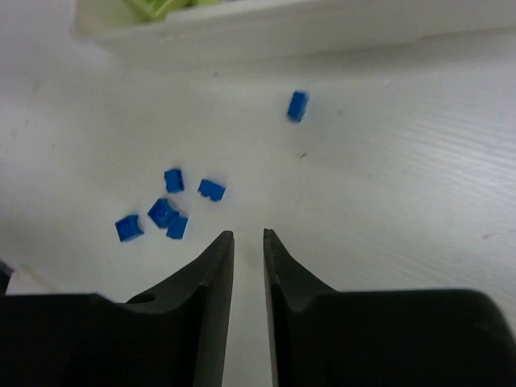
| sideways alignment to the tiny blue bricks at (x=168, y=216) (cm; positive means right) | -5.9 |
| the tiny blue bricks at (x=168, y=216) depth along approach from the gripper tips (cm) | 5.2 |
